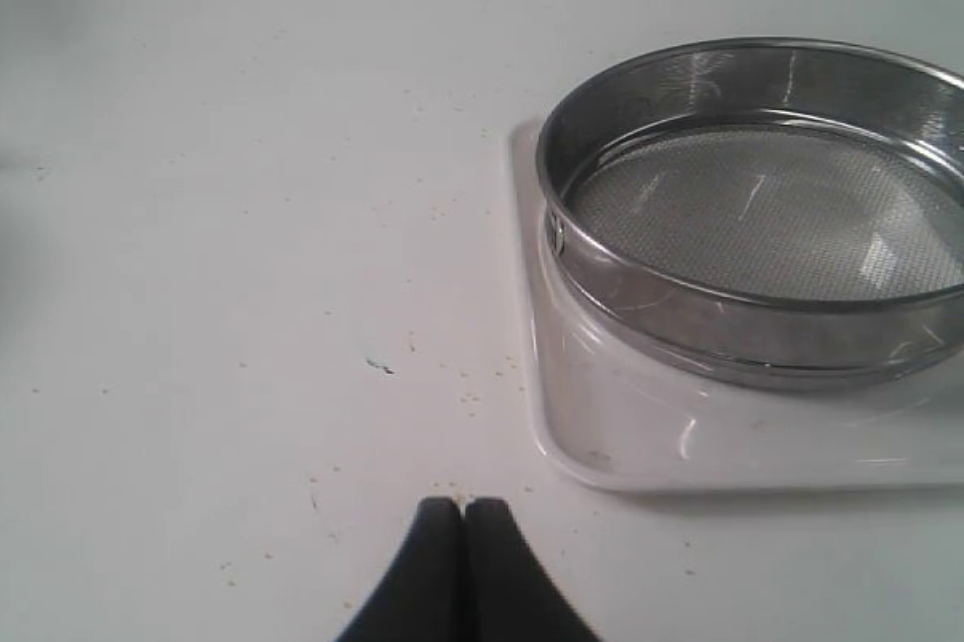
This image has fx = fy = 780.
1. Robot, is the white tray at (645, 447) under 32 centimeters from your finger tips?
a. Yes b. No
a.
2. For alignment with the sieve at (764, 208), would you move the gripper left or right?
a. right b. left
a.
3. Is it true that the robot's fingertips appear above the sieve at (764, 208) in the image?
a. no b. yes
a.
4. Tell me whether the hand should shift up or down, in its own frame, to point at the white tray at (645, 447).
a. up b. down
b.
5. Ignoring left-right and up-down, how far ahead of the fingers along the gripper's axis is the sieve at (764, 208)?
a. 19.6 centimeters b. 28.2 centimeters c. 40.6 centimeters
b.
